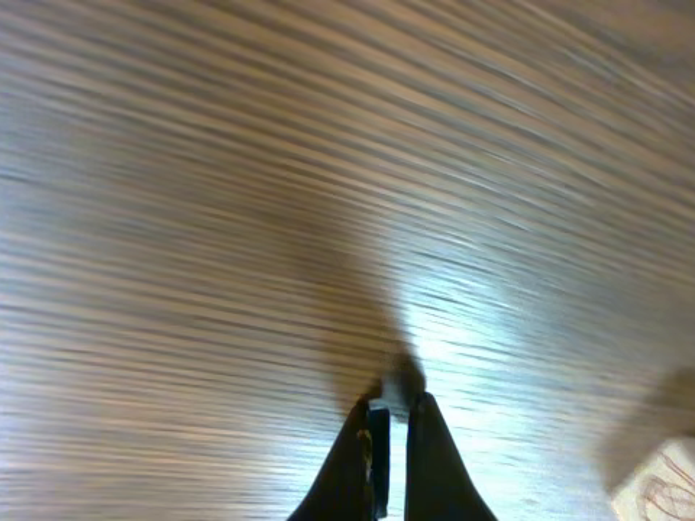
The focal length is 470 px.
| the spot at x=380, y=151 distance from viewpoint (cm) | 7 |
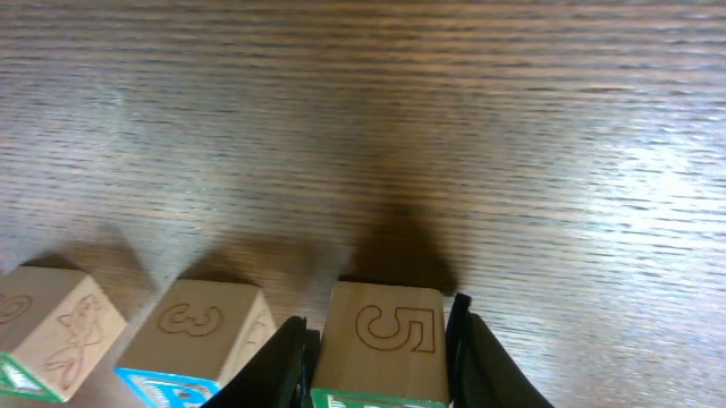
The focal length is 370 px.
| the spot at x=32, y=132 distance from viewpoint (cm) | 9 |
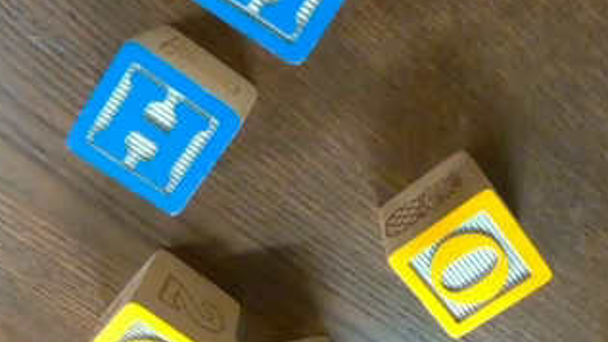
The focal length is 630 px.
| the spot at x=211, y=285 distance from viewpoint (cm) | 19 |
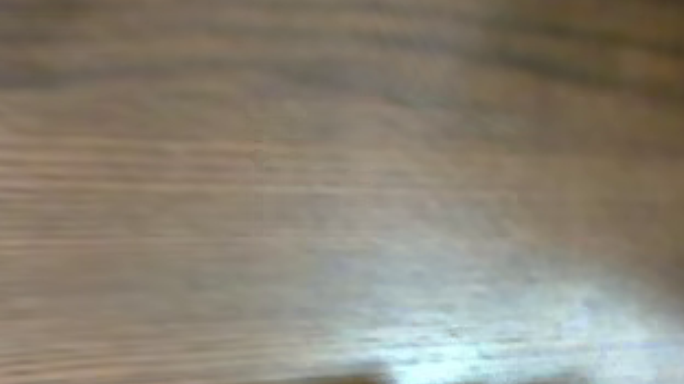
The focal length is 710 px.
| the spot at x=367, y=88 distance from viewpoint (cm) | 15 |
